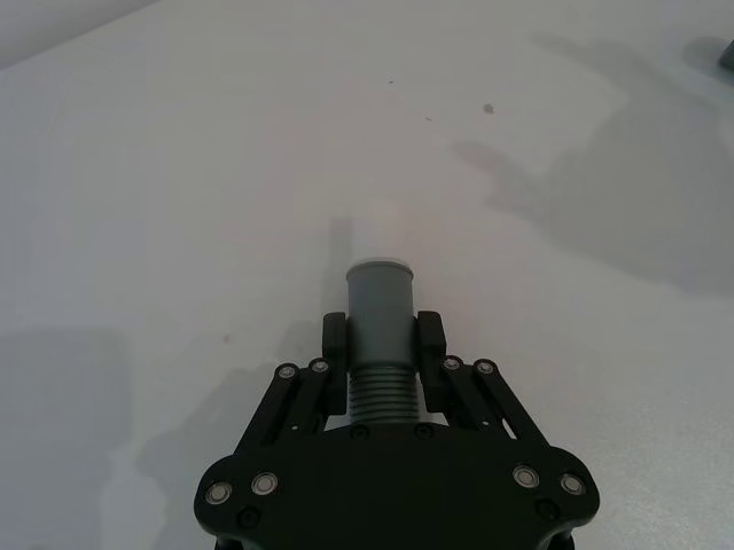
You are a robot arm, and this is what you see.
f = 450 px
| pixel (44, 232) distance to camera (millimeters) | 232 |
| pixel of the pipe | (379, 285) |
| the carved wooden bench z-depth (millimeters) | Carved wooden bench not visible. |
